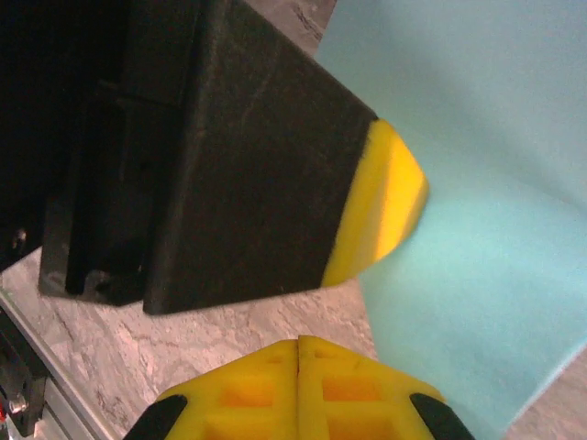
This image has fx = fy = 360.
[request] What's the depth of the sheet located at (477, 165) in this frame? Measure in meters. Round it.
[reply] Depth: 0.09m.
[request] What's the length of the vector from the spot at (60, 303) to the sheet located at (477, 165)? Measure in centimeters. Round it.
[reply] My estimate is 26cm.
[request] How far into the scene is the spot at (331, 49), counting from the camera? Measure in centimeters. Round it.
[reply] Close to 11cm.
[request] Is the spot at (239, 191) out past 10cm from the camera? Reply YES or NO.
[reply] NO
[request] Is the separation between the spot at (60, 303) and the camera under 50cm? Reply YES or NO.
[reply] YES
